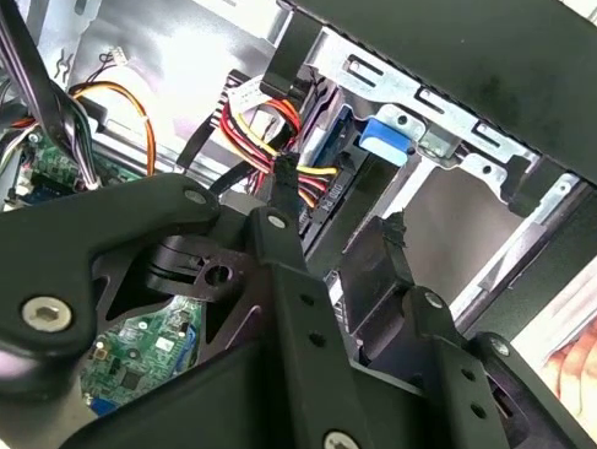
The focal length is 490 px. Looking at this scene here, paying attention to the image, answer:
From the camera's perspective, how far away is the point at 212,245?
106 millimetres

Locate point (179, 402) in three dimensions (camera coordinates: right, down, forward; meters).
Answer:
(-0.016, 0.024, 0.065)

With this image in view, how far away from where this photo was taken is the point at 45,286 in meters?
0.068

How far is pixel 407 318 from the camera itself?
11.3cm

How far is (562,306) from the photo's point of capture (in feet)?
1.276

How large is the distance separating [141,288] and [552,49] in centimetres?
12.8

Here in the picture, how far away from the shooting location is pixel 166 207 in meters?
0.099

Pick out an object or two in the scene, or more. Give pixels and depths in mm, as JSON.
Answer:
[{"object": "disk", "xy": [387, 145], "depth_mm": 164}]

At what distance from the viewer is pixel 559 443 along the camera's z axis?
92mm

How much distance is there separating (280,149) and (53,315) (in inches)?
7.05

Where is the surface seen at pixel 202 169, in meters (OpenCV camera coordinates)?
(-0.066, -0.038, 0.340)

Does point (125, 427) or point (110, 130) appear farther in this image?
point (110, 130)

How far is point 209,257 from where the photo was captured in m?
0.106

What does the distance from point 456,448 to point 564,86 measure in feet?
0.383

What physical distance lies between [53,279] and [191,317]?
31.9cm

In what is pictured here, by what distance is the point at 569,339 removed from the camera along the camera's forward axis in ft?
1.306

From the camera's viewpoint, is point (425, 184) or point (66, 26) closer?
point (66, 26)

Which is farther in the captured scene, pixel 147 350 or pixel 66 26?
pixel 147 350
